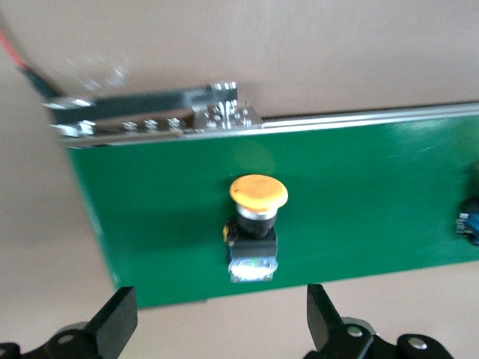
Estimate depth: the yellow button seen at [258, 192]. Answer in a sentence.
The distance from the camera to the yellow button seen at [258, 192] is 20.1 cm.
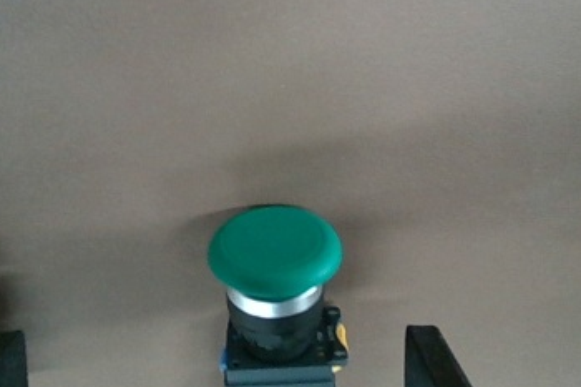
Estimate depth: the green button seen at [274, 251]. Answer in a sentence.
The distance from the camera to the green button seen at [274, 251] is 18.2 cm.
